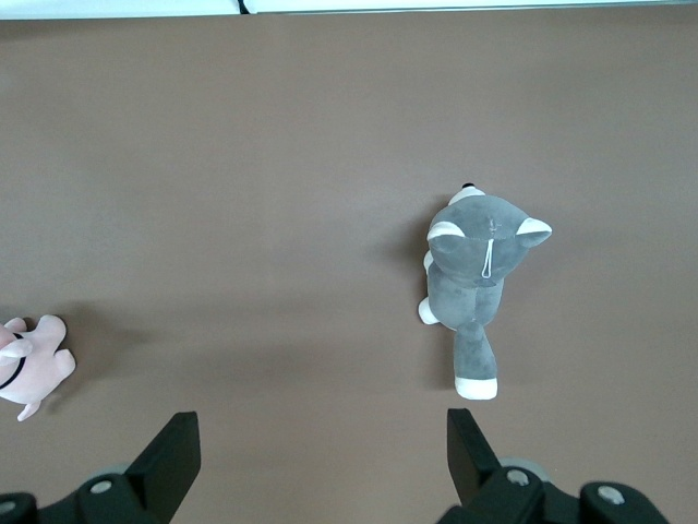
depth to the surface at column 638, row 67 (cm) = 62.0
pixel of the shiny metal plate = not in view
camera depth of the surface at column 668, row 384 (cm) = 64.2
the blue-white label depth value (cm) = can't see any blue-white label
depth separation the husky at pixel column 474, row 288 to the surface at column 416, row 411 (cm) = 11.3
